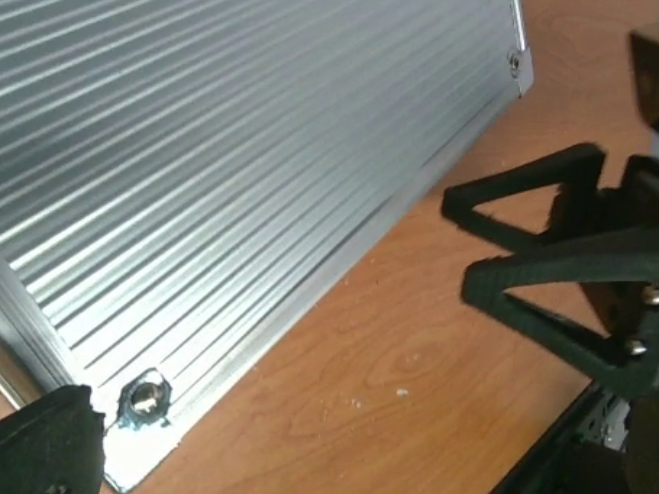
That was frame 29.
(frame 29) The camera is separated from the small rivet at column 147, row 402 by 11.5 cm.
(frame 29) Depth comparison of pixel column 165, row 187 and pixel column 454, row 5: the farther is pixel column 454, row 5.
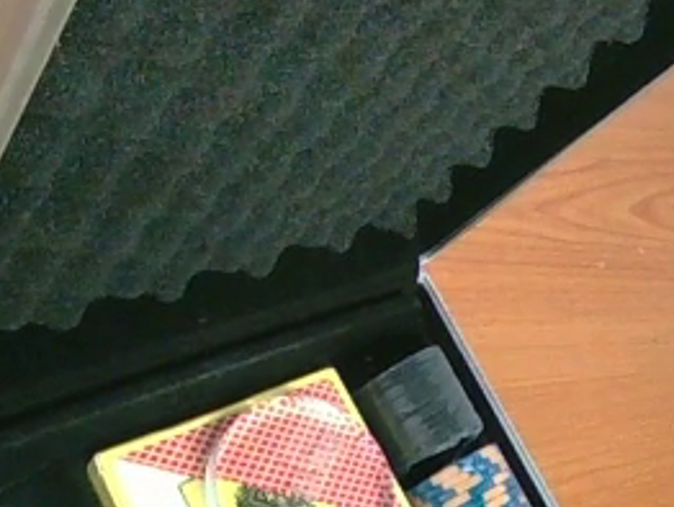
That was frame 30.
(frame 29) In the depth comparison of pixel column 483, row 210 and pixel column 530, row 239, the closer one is pixel column 530, row 239.
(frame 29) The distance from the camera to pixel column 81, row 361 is 10.5 cm.
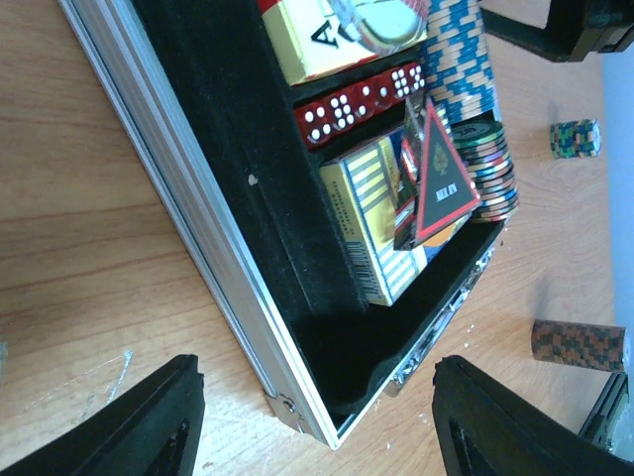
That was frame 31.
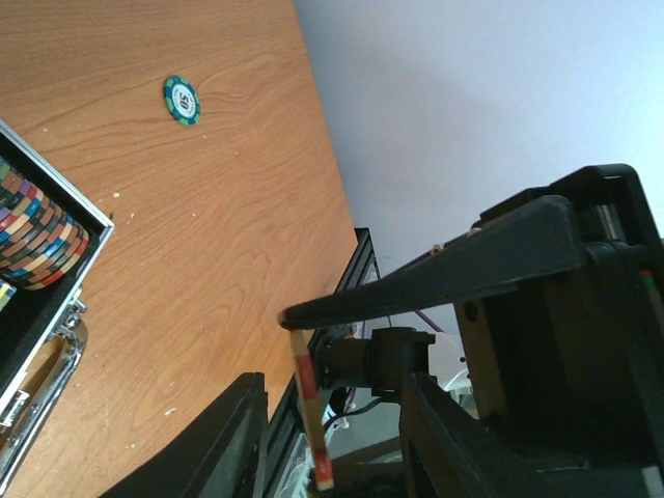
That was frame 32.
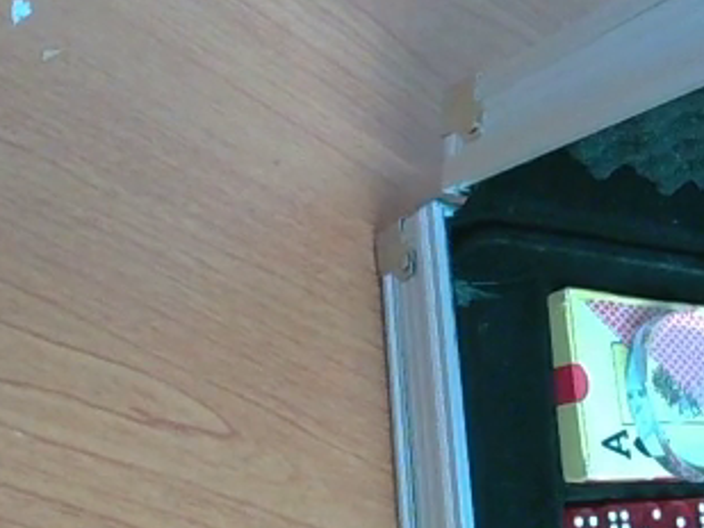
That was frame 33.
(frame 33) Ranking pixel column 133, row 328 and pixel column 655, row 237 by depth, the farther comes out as pixel column 655, row 237.
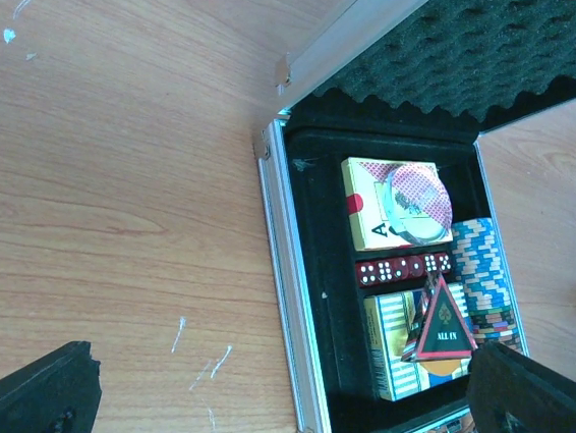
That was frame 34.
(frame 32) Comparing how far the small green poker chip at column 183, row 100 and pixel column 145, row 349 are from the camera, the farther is the small green poker chip at column 183, row 100.
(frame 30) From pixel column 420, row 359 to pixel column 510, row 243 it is 13.1 cm.
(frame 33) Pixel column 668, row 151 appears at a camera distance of 29.7 cm.
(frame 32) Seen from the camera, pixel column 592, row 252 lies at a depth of 10.0 cm.
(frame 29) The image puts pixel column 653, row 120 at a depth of 21.3 cm.
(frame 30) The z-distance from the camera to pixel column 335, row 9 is 20.2 cm.
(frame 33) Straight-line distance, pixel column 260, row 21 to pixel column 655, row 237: 15.5 cm.
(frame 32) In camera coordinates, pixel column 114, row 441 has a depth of 25.5 cm.
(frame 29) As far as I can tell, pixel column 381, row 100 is 15.8 cm from the camera.
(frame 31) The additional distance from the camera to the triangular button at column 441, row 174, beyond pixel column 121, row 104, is 5.4 cm.
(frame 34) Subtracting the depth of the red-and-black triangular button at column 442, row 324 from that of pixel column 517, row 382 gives -19.0 cm.
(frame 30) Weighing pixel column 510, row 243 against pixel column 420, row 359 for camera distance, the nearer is pixel column 420, row 359.
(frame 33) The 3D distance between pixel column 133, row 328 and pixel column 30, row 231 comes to 3.8 cm.
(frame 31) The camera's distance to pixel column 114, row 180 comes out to 12.0 cm.
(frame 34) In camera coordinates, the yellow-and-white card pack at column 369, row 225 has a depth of 27.2 cm.
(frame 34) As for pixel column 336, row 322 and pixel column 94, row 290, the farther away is pixel column 336, row 322.
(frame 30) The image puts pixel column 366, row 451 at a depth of 34.0 cm.
